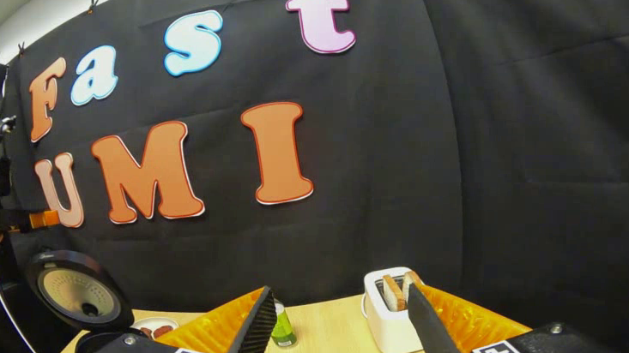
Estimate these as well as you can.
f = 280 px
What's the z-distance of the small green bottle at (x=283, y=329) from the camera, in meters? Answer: 0.543 meters.
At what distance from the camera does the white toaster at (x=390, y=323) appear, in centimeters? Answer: 42.7 centimeters.
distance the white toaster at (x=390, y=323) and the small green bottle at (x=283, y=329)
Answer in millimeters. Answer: 259 millimeters.
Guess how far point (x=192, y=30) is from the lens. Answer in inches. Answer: 26.5 inches.
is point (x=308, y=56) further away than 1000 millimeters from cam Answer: No.
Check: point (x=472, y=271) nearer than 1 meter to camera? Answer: Yes.
